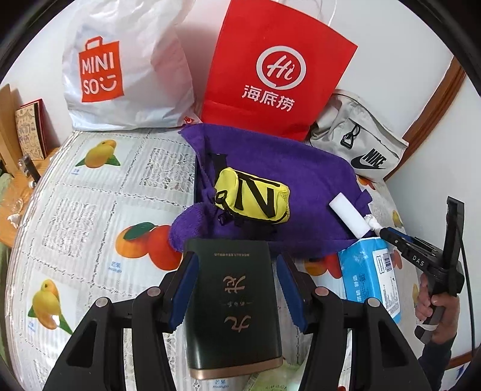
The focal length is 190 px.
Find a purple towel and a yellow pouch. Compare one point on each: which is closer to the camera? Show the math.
Purple towel: pixel (313, 180), depth ≈ 33.5 cm
Yellow pouch: pixel (252, 197), depth ≈ 24.6 cm
Depths: 24.6 < 33.5
Answer: yellow pouch
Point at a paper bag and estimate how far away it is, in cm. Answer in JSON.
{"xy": [277, 69], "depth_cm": 23.8}
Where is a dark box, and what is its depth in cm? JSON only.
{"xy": [233, 310], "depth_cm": 12.7}
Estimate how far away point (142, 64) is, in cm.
15.5
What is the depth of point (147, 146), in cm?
26.4
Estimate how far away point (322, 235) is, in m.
0.269
